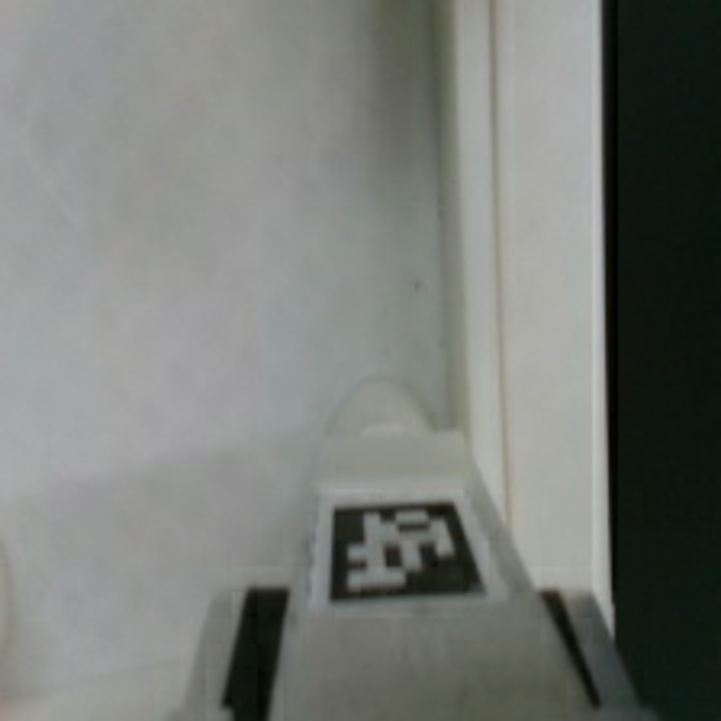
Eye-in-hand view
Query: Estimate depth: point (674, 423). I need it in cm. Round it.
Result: Maybe 13cm.
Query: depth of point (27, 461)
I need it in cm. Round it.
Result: Roughly 13cm from the viewpoint.
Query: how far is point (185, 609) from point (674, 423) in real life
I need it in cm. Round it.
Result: About 13cm.
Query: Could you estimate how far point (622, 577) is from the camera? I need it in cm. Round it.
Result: Approximately 14cm.
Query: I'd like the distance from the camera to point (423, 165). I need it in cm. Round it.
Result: Approximately 12cm.
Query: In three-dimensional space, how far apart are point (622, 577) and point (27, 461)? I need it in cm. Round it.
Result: It comes to 16cm.
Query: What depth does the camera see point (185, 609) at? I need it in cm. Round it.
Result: Close to 13cm.
